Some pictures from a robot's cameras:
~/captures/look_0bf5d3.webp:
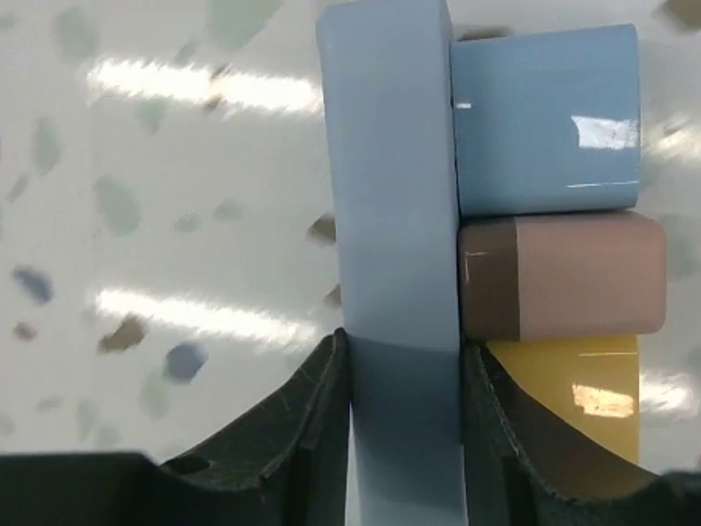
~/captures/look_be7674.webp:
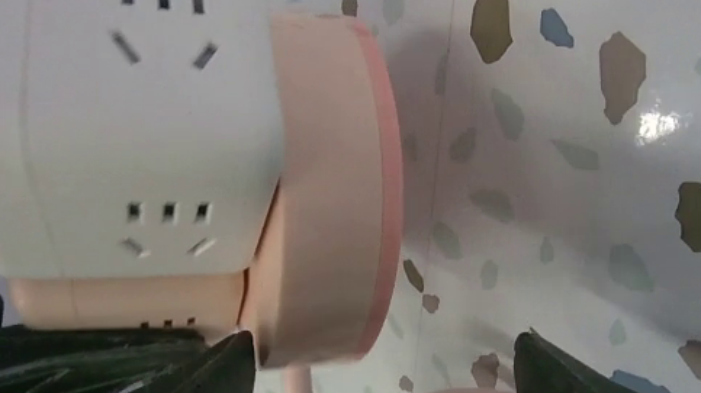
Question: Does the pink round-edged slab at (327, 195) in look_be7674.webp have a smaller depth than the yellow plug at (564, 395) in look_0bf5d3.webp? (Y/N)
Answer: Y

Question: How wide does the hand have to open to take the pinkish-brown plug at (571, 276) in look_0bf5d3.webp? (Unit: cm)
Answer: about 2.7 cm

